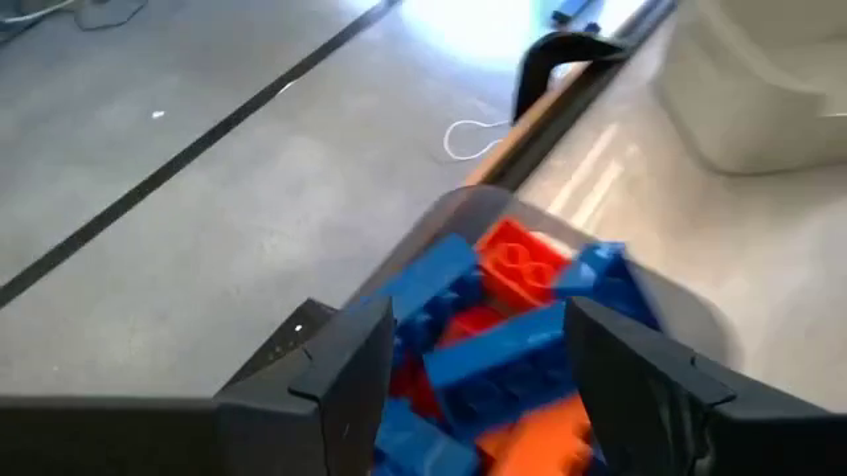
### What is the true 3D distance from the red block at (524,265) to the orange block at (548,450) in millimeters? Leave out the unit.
73

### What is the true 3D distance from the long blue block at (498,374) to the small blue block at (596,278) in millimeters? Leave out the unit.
56

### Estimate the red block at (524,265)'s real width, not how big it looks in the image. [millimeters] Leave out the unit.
39

